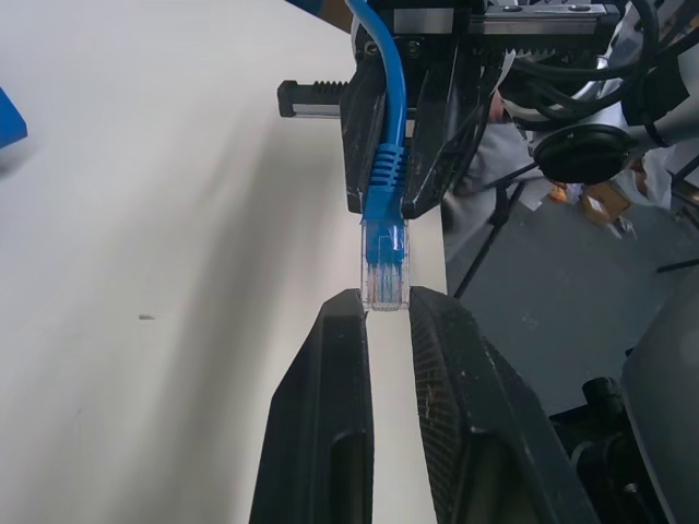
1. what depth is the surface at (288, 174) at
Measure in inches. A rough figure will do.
11
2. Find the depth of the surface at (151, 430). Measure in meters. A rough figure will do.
0.16
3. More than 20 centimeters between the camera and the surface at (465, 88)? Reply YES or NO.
NO
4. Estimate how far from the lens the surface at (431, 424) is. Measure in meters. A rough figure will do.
0.07
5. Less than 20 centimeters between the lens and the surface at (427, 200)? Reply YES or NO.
YES
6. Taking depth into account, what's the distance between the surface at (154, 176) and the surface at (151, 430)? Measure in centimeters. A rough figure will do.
14
